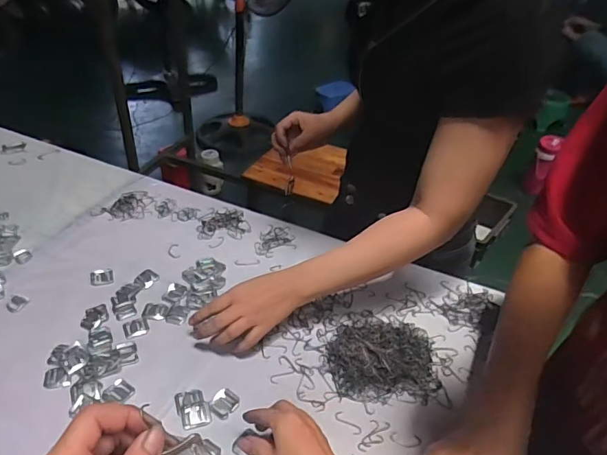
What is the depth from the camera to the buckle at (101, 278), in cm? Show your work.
Opposite edges: (90, 277), (113, 277)
True span parallel to the image plane ≈ 3.8 cm
Span in the image = 113 − 90 = 23 px
Focal length ≈ 490 px
Distance from the camera = focal length × true span ÷ span in the image = 490 × 3.8 ÷ 23 = 81.0 cm
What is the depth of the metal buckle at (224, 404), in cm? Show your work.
Opposite edges: (233, 392), (215, 415)
True span parallel to the image plane ≈ 3.6 cm
Span in the image = √((233 − 215)² + (415 − 392)²) = 29 px
Distance from the camera = focal length × true span ÷ span in the image = 490 × 3.6 ÷ 29 = 60.8 cm
